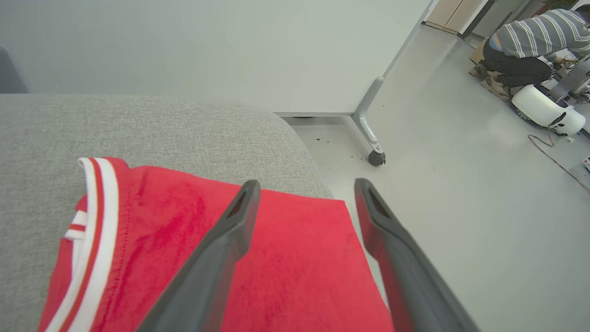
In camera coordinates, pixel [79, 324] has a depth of 10.5 cm.
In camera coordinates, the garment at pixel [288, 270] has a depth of 15.3 cm.
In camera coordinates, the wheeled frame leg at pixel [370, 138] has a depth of 89.9 cm.
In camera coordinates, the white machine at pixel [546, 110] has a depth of 167.1 cm.
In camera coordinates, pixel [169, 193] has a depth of 15.7 cm.
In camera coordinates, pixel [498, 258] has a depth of 79.7 cm.
